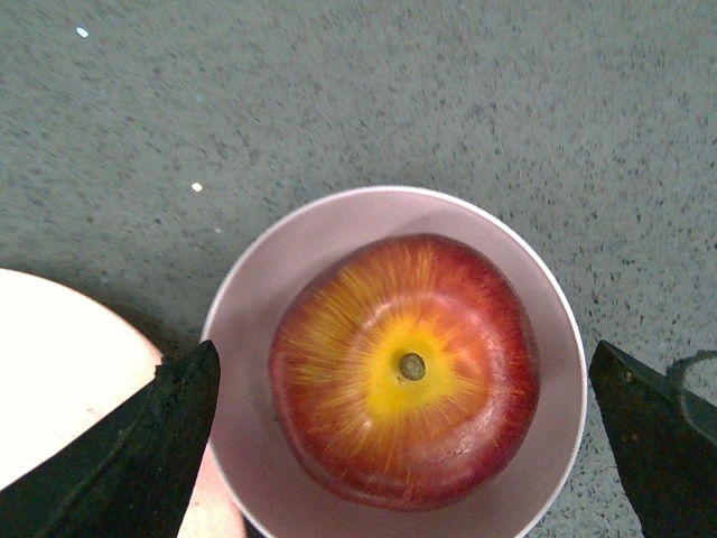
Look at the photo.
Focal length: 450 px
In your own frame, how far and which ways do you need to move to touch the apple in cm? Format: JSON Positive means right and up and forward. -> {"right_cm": 0.1, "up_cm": -1.0, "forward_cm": 0.5}
